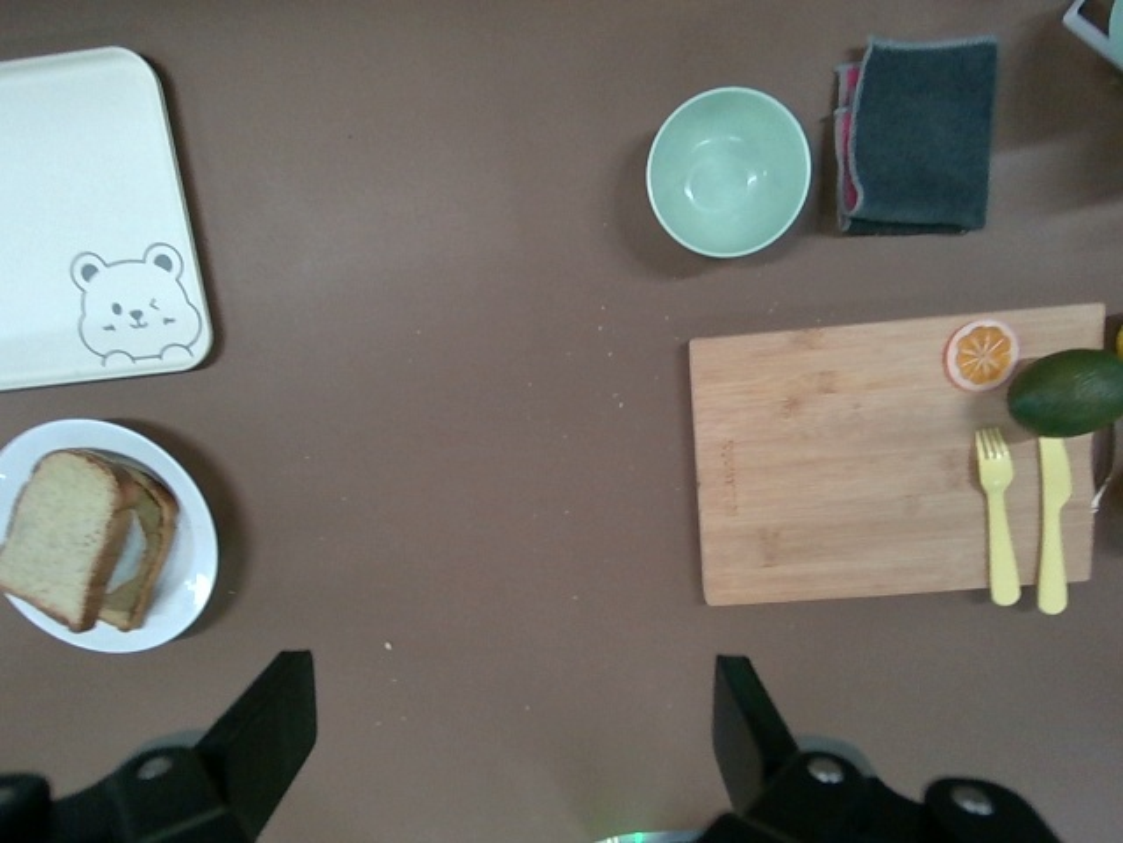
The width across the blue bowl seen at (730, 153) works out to 119 mm.
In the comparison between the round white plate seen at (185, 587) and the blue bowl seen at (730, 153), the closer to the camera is the blue bowl.
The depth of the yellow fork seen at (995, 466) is 553 mm.
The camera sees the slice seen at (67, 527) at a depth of 583 mm.
